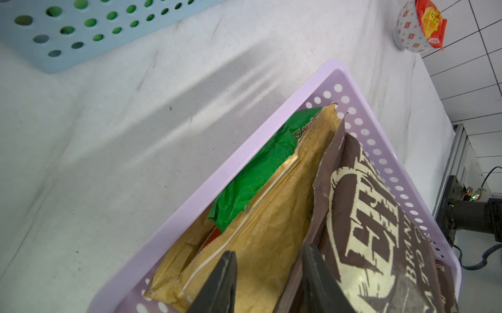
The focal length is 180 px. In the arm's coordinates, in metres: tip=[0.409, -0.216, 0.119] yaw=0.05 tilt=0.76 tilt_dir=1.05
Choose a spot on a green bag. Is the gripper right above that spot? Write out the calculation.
Green bag: at (257, 173)
Where the gripper would land: (246, 246)
Error right in the picture ≈ 0.018 m
Error up in the picture ≈ 0.045 m
Picture right, in the arm's axes = (cos(yaw), sin(yaw)) = (cos(0.05), sin(0.05)) = (0.999, 0.050)
Picture up, in the arm's axes = (-sin(yaw), cos(yaw)) = (-0.050, 0.999)
Move = error right * picture right + error up * picture up = 0.018 * (0.999, 0.050) + 0.045 * (-0.050, 0.999) = (0.016, 0.046) m
Target = tip + move = (0.409, -0.216) + (0.016, 0.046) = (0.425, -0.170) m
Length of the move = sqrt(0.016^2 + 0.046^2) = 0.049 m
Lined up (within 0.02 m)? 0.049 >= 0.02, so no
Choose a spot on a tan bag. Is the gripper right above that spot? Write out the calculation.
Tan bag: at (271, 216)
Where the gripper would land: (246, 246)
Error right in the picture ≈ 0.020 m
Error up in the picture ≈ 0.015 m
Picture right, in the arm's axes = (cos(yaw), sin(yaw)) = (cos(0.05), sin(0.05)) = (0.999, 0.050)
Picture up, in the arm's axes = (-sin(yaw), cos(yaw)) = (-0.050, 0.999)
Move = error right * picture right + error up * picture up = 0.020 * (0.999, 0.050) + 0.015 * (-0.050, 0.999) = (0.019, 0.016) m
Target = tip + move = (0.409, -0.216) + (0.019, 0.016) = (0.428, -0.200) m
Length of the move = sqrt(0.019^2 + 0.016^2) = 0.025 m
Lined up (within 0.02 m)? 0.025 >= 0.02, so no
